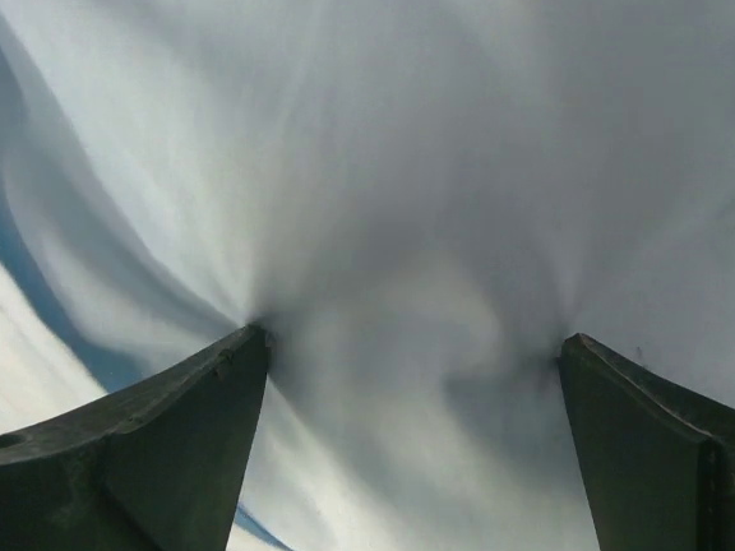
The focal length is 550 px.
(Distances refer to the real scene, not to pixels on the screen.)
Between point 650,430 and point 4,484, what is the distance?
8.8 centimetres

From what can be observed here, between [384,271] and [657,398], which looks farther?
[384,271]

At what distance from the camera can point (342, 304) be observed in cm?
17.0

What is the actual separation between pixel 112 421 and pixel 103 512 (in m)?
0.015

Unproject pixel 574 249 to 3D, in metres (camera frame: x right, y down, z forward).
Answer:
(0.058, -0.007, 0.150)

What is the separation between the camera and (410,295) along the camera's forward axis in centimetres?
16.3

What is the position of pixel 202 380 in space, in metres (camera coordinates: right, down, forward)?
(-0.032, 0.021, 0.111)

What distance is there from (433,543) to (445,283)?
9.0cm

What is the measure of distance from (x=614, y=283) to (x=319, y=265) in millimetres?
87

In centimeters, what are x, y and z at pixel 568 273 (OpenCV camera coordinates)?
(5.7, -0.1, 15.3)

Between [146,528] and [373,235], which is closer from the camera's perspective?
[146,528]

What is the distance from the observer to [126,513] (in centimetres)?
8.3

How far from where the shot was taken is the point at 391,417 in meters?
0.175

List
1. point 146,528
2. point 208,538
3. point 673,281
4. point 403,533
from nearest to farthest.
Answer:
1. point 146,528
2. point 208,538
3. point 673,281
4. point 403,533

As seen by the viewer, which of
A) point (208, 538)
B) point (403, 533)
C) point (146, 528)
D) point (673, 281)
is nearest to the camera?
point (146, 528)

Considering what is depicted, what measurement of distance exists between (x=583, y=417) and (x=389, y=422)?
0.069m

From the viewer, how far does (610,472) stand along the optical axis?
0.106 meters

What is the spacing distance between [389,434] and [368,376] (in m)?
0.020

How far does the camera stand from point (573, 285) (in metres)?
0.153

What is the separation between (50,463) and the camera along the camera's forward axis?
6.8cm

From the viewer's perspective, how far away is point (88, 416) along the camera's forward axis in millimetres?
92

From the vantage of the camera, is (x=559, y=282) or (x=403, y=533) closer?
(x=559, y=282)

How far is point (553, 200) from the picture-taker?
0.148 meters
